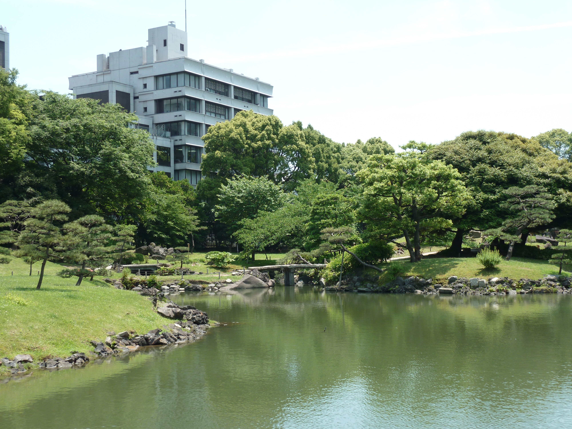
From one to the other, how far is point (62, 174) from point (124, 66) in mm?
39074

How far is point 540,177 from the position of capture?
38.2 m

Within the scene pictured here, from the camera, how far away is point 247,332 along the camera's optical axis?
19.2m

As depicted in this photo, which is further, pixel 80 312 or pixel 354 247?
pixel 354 247

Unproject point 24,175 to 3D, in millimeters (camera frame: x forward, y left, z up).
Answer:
(35969, 19346, 2901)

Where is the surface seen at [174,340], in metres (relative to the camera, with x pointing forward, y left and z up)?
(17.41, 4.00, -4.51)

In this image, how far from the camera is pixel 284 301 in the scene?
30297mm

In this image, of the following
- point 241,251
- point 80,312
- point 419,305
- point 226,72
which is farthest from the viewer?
point 226,72

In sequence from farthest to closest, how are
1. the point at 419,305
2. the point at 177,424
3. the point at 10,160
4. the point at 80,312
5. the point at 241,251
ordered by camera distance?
the point at 241,251, the point at 10,160, the point at 419,305, the point at 80,312, the point at 177,424

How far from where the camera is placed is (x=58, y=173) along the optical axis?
37.6 metres

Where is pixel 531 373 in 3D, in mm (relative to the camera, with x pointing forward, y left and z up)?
(12641, -6372, -4139)

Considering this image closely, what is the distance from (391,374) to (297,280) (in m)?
30.3

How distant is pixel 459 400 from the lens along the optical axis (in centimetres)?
1070

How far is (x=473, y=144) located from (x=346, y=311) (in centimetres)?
2310

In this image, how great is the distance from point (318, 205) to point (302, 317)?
64.0 ft

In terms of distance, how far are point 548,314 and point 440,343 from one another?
28.5 ft

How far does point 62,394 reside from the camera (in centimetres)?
1144

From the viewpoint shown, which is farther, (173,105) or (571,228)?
(173,105)

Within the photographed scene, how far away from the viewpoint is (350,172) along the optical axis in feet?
206

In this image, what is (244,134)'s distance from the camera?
57.6m

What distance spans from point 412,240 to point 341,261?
657cm

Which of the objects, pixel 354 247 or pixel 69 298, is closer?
pixel 69 298

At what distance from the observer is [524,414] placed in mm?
9727
